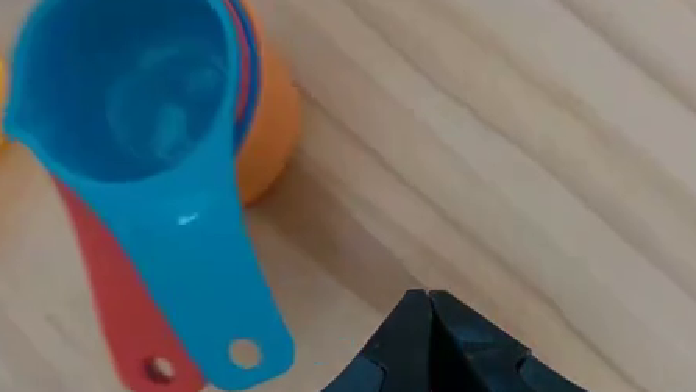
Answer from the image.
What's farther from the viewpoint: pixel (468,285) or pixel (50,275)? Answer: Pixel (50,275)
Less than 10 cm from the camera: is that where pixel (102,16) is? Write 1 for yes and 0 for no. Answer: 0
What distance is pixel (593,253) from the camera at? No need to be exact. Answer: 18 cm
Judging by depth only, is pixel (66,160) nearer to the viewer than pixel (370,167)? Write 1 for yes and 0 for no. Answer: 1
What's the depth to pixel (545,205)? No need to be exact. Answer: 19 cm
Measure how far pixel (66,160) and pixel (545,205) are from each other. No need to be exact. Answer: 17 cm
